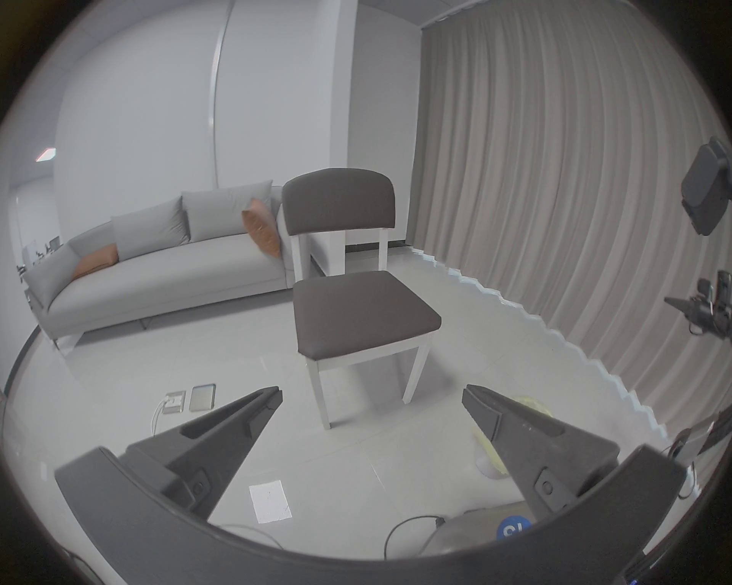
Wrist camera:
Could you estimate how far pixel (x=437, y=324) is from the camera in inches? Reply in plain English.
I'd say 19.8 inches.
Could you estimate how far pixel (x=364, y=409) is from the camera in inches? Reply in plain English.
I'd say 28.0 inches.
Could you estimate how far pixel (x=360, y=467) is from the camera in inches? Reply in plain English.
I'd say 20.4 inches.
